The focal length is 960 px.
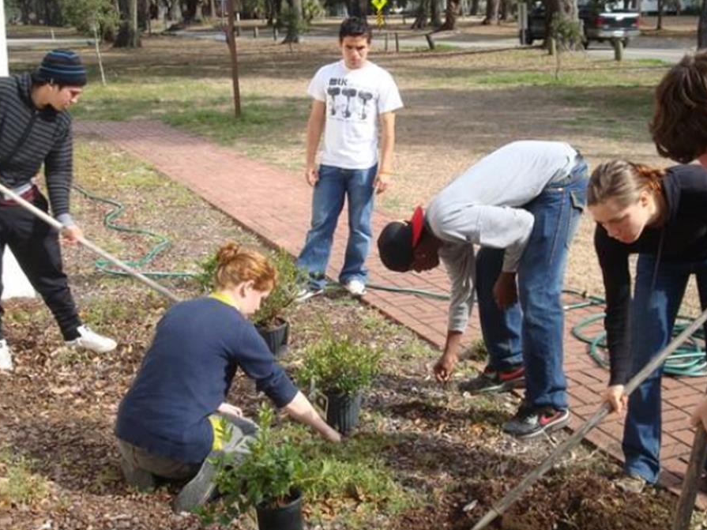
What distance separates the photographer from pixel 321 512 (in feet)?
11.8

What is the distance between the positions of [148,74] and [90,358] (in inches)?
839

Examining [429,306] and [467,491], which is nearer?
[467,491]

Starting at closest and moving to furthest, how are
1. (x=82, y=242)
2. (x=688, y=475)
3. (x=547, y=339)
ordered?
(x=688, y=475) → (x=547, y=339) → (x=82, y=242)

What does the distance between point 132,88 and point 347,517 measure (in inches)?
769

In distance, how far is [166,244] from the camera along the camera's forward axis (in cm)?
774

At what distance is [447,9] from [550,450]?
1654 inches

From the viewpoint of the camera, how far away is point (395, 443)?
4224mm

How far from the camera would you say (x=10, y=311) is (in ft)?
19.7

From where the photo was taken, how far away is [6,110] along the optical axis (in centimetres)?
471

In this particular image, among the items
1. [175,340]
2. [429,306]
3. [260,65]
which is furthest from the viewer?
[260,65]

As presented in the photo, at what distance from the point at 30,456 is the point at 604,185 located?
2.64 metres

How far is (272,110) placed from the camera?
17.1 meters

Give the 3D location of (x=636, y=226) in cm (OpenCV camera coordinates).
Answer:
(96, -13, 324)

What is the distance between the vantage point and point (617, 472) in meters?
3.88

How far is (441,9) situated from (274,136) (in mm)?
42697

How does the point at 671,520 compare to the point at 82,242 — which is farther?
the point at 82,242

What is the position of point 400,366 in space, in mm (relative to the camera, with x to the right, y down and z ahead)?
(257, 547, 5174)

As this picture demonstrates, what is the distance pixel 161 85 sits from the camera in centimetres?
2238

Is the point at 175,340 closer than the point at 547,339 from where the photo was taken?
Yes

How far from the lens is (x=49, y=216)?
4.95 metres

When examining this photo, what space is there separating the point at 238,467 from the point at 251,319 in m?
1.99

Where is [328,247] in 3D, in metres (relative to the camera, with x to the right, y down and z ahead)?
(-0.17, -0.11, 6.35)
